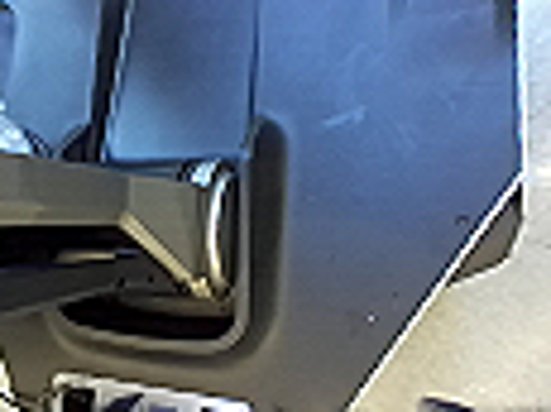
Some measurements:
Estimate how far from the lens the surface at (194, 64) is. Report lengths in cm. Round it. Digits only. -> 48
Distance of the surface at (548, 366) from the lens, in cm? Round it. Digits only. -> 62
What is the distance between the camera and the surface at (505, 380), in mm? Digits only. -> 617
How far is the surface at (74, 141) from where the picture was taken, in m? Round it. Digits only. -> 0.49
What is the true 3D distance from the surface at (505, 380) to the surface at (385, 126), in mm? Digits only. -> 423
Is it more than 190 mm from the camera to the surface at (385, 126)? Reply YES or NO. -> YES
